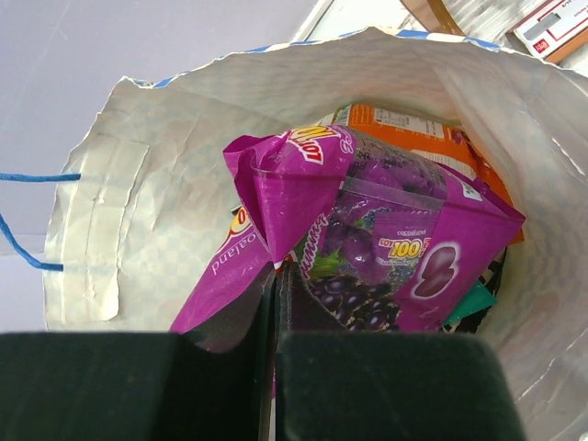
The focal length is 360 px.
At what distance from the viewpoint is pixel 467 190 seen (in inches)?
6.75

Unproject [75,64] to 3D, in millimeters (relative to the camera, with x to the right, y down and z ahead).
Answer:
(-209, -151, 336)

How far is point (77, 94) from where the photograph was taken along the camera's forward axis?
0.354 meters

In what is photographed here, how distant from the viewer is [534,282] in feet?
0.735

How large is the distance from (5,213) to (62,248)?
0.645 ft

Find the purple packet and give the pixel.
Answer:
[367,239]

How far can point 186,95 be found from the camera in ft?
0.817

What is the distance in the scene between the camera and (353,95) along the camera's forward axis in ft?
0.963

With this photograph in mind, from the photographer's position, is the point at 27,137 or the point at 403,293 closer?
the point at 403,293

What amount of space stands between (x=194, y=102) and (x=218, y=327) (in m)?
0.220

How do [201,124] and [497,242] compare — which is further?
[201,124]

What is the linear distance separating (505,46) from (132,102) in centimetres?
34.0

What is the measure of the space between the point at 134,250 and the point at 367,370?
12.05 inches

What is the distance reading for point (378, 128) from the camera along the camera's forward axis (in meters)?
0.285

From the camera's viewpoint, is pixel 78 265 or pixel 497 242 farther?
pixel 78 265

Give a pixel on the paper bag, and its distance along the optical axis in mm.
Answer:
(119,184), 278 mm

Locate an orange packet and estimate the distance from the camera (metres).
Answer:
[413,129], 0.291 metres

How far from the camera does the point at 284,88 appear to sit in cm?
26.6

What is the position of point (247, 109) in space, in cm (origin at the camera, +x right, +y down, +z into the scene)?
(-4.1, -9.5, 29.5)

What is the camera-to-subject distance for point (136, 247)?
30.3cm
